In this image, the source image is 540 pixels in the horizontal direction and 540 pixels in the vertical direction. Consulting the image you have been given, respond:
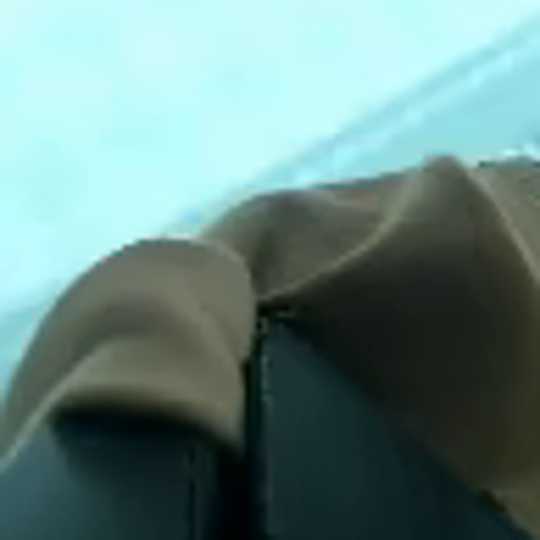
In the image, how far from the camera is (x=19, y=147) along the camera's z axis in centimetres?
73.8

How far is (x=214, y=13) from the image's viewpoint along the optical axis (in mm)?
842

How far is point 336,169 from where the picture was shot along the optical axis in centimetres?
81.9

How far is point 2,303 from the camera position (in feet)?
2.258

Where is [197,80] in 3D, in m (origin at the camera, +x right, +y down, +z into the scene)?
(-0.044, -0.116, 0.811)

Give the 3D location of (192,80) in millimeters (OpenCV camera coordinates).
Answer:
(-47, -115, 809)

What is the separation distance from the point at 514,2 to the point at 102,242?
0.390 metres

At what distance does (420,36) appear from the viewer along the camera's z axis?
90.0 centimetres

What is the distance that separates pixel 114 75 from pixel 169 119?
0.043 meters

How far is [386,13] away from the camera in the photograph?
89.8cm

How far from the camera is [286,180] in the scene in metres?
0.800

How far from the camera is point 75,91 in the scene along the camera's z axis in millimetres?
771

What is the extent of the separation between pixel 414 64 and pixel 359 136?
0.267 ft

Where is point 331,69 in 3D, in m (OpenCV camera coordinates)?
(0.040, -0.129, 0.857)

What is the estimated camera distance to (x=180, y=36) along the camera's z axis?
0.823 m
